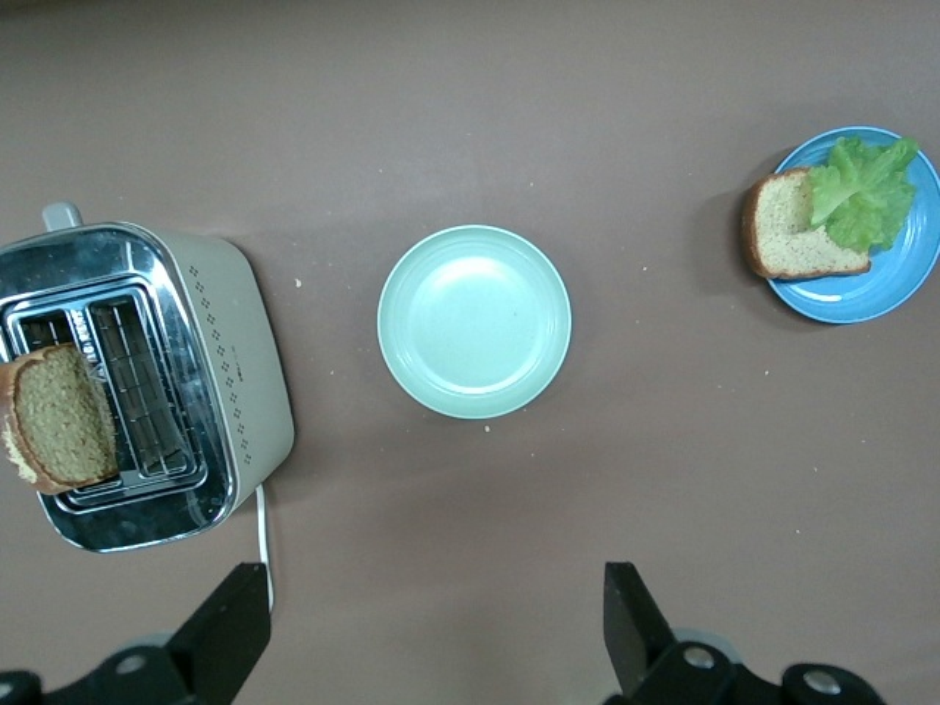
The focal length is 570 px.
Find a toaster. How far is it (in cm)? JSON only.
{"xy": [162, 309], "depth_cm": 41.7}
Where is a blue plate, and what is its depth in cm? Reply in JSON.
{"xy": [849, 297], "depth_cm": 60.5}
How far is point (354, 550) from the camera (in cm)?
64.0
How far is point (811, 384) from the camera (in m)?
0.63
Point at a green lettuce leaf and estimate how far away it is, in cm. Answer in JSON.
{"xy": [862, 191], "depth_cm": 55.8}
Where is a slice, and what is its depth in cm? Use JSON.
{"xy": [785, 248], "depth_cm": 56.6}
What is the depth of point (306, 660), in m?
0.66
